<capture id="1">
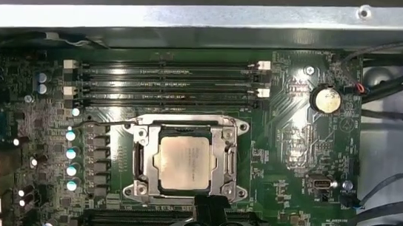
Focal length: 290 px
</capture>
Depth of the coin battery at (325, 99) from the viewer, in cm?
roughly 23.4 centimeters
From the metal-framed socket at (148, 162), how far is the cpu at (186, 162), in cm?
roughly 3.1 centimeters
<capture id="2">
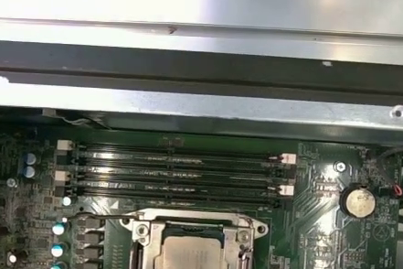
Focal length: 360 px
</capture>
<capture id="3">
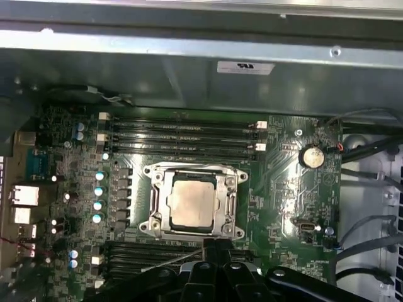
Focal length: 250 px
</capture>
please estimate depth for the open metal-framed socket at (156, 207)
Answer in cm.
roughly 24.3 centimeters
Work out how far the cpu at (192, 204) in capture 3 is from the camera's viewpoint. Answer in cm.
roughly 24.0 centimeters
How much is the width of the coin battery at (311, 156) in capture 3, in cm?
roughly 2.4 centimeters
